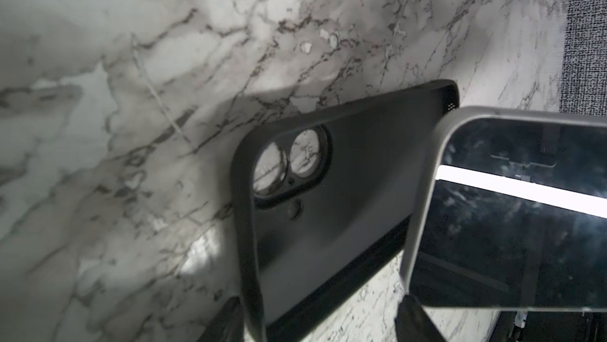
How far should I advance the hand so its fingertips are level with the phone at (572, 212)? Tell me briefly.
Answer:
Close to 18 mm.
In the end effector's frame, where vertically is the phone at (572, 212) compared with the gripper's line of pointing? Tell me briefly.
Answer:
You need 22 mm up.
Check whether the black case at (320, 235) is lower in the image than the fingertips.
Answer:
No.
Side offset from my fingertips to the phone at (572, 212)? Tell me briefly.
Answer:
84 mm to the right, approximately.
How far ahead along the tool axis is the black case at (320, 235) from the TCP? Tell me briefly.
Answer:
That'd be 31 mm.
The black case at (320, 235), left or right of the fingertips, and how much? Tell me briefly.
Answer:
Around 2 mm to the right.
